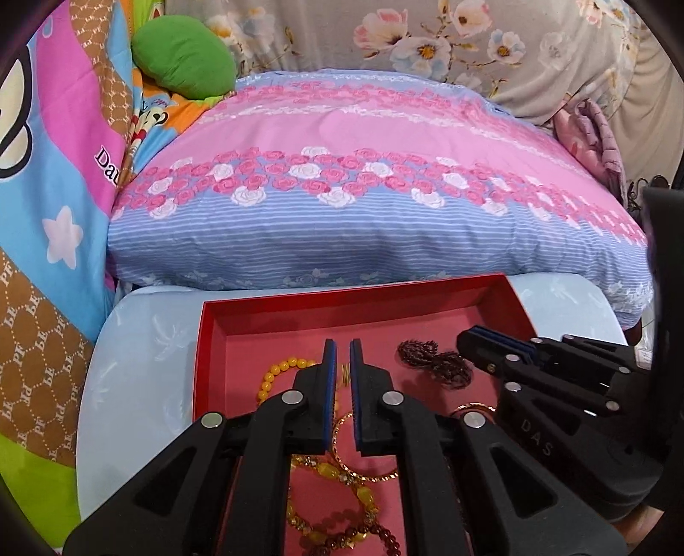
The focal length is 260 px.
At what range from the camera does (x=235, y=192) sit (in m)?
0.257

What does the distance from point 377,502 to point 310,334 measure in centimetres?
13.8

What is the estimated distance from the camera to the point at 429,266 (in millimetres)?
272

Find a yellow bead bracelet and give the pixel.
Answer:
[278, 377]

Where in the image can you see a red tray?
[355, 300]

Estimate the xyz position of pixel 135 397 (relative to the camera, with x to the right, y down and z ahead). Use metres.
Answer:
(-0.173, 0.100, 0.152)

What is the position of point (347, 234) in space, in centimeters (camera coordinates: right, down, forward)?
(0.5, -4.1, 24.6)

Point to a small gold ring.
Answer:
(344, 377)

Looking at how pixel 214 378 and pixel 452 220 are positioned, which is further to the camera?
pixel 452 220

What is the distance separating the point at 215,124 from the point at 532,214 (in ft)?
1.809

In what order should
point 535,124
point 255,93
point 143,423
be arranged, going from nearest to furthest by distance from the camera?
point 143,423 < point 255,93 < point 535,124

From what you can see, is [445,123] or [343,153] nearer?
[343,153]

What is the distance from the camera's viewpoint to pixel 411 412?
70 mm

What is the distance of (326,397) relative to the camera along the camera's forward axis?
0.081 meters

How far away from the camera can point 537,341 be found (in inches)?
4.73

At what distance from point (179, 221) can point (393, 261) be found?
225 mm

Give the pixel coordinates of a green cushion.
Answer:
(184, 60)

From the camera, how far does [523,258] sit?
27.4 centimetres

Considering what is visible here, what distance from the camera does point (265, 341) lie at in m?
0.196

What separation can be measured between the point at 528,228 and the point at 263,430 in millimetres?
343

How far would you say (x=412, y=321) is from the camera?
0.214 meters

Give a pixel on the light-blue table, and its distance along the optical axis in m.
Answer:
(141, 364), 0.171 m

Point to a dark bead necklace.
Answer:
(432, 362)
